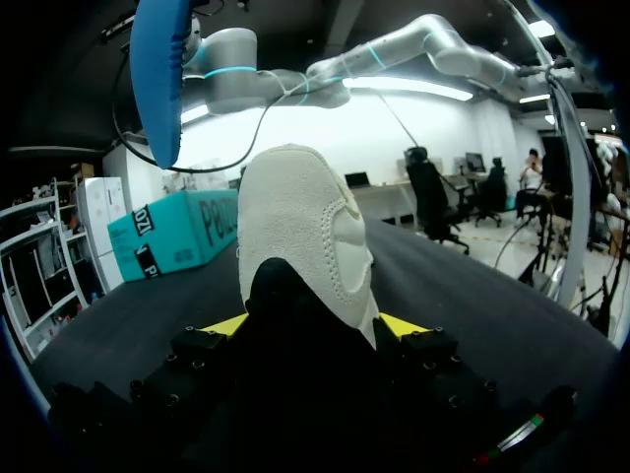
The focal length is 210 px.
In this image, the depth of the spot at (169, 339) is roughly 0.150 m.
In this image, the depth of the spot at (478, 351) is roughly 0.083 m.
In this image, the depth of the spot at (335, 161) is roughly 3.052 m.
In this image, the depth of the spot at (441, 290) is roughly 0.157 m.
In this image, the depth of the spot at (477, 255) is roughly 1.649 m.
